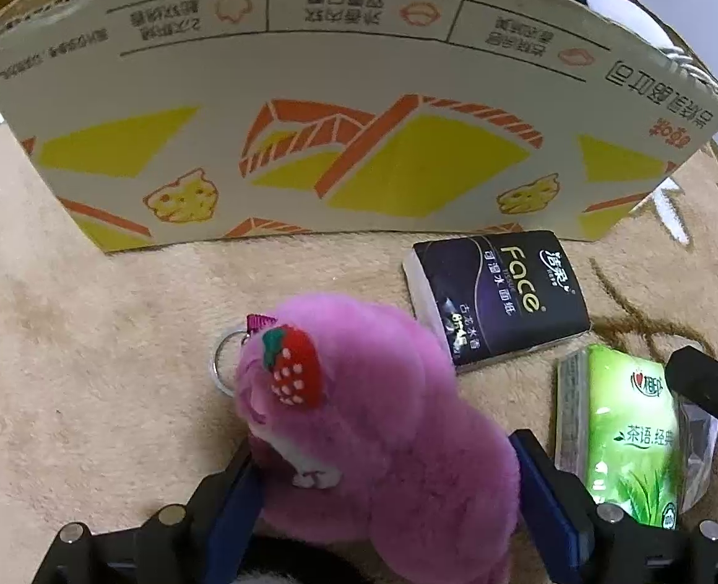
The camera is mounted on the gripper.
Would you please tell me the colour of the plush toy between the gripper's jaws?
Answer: The plush toy is pinkish purple.
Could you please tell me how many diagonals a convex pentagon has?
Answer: A convex pentagon has five diagonals.
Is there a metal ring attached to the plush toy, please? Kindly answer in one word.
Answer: Yes
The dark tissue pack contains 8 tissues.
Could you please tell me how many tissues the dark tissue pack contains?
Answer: 8 tissues
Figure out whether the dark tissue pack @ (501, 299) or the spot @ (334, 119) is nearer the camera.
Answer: the spot @ (334, 119)
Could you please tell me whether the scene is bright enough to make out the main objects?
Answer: Yes, the scene is lit well enough to make out the main objects clearly.
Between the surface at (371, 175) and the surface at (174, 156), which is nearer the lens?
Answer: the surface at (174, 156)
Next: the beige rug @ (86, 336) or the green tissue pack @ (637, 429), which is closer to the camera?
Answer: the green tissue pack
